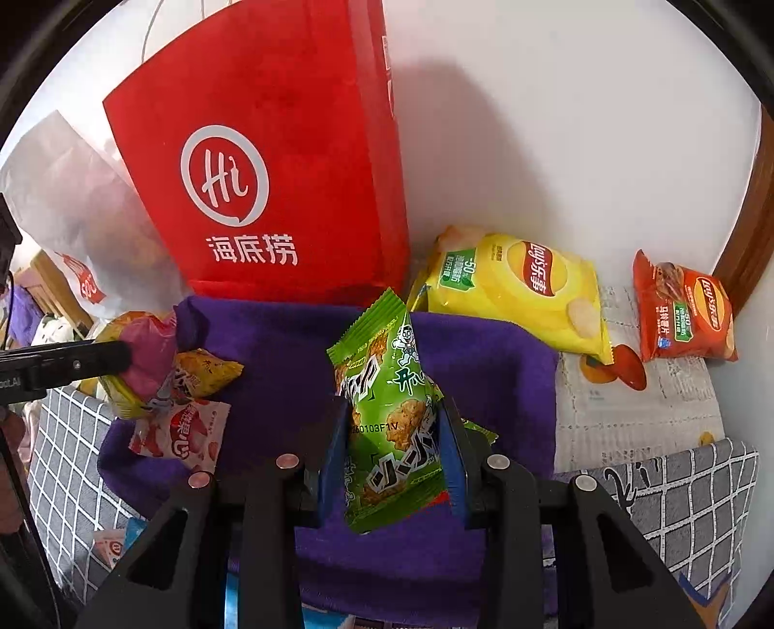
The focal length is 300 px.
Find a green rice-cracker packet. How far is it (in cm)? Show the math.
Pixel: (382, 376)
Endpoints: (351, 413), (439, 403)
Span in the image = sqrt((439 - 351)**2 + (413 - 403)**2) = 89 px
True span ~ 3.4 cm
Depth = focal length * true span / span in the image = 300 * 3.4 / 89 = 11.5 cm
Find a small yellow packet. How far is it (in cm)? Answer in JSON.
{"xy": [208, 375], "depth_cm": 21.0}
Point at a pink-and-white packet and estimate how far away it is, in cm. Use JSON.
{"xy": [181, 430], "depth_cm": 17.1}
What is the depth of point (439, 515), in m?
0.16
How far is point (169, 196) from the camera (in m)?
0.18
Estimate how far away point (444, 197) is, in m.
0.27
